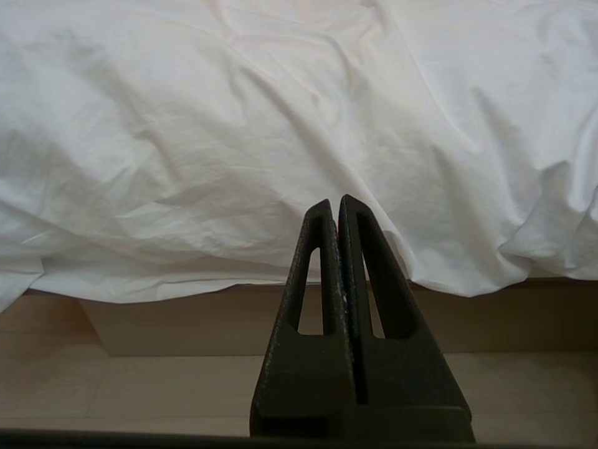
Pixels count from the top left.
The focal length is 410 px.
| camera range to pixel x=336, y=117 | 43.2 cm |
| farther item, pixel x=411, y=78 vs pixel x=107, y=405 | pixel x=107, y=405 |
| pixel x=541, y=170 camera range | 40.4 cm |
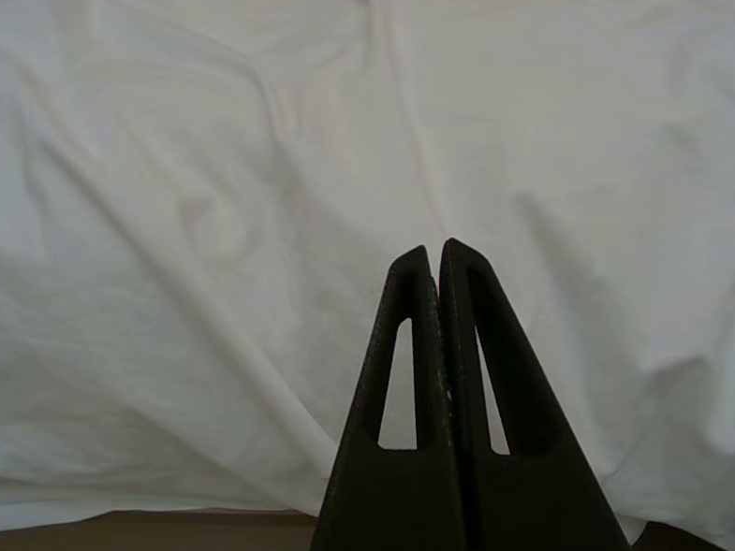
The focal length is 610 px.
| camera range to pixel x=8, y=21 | 38.8 cm |
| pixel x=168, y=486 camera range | 39.2 cm |
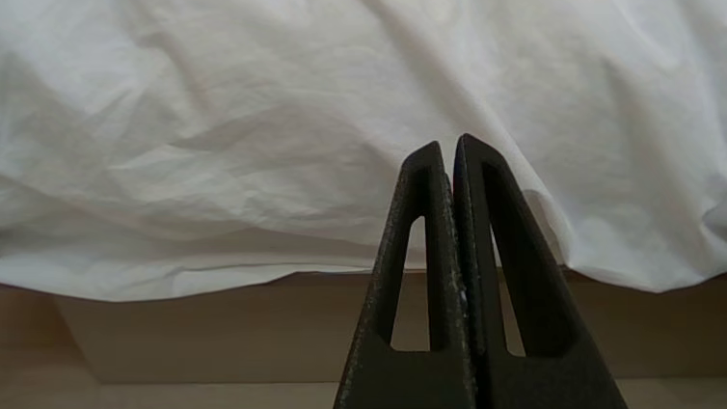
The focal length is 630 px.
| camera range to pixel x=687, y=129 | 39.7 cm |
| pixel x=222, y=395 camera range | 83.7 cm |
